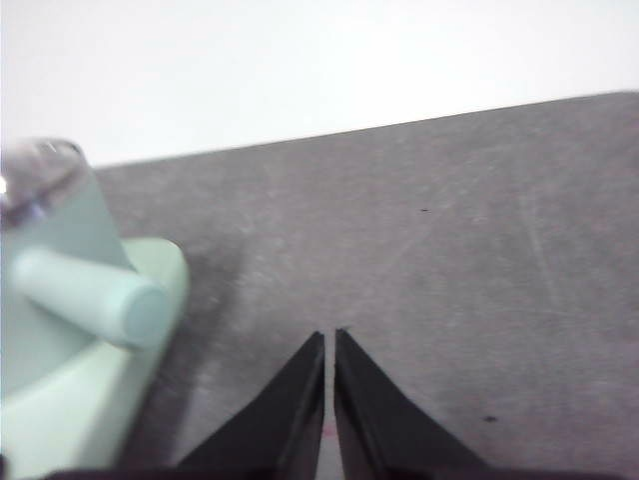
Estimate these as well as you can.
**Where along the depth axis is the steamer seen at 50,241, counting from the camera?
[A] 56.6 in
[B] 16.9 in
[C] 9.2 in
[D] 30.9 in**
[C]

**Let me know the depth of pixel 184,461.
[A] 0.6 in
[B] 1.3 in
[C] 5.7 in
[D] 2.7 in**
[D]

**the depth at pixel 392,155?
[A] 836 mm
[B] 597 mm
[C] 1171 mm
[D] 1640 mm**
[B]

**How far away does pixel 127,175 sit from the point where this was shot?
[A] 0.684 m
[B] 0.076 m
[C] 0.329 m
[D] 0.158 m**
[A]

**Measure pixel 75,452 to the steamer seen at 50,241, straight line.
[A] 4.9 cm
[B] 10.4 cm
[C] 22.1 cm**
[B]

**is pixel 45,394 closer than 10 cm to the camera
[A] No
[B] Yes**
[A]

